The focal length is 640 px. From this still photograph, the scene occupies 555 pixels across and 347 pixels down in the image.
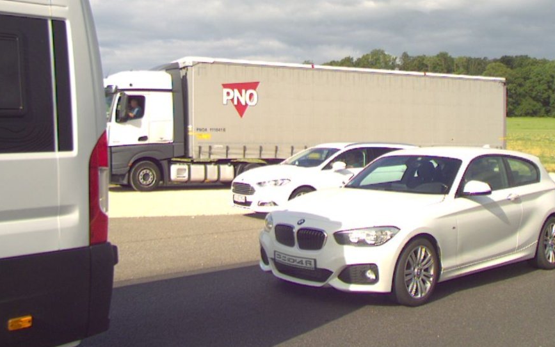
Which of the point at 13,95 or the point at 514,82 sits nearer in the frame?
the point at 13,95

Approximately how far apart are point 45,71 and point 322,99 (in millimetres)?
19179

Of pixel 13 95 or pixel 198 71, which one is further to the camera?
pixel 198 71

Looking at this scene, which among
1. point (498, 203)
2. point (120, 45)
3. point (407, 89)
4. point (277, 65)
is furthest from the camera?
point (407, 89)

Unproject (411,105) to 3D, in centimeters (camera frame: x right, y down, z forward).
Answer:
(498, -247, 2378)

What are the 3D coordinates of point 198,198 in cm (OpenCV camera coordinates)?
(-210, 63, 1675)

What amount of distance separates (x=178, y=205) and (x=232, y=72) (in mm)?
6637

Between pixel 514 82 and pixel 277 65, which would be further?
pixel 514 82

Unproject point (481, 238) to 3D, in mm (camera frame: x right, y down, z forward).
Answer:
(2061, 627, 6564)

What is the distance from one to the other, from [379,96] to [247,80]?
5.32 m

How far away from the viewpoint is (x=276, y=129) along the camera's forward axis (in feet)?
69.7

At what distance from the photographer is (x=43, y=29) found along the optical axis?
3162mm

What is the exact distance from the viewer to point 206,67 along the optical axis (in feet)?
65.5

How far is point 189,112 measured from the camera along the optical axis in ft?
65.6

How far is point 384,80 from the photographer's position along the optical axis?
23.2m

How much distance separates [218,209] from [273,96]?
7481 millimetres

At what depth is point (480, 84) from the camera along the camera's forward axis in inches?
998

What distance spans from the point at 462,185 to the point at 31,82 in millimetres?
4678

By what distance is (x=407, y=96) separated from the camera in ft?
77.7

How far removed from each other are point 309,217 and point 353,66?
17.2 metres

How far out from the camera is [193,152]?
19985mm

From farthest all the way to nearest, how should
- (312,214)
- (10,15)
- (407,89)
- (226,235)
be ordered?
(407,89) → (226,235) → (312,214) → (10,15)

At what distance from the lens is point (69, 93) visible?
10.6ft
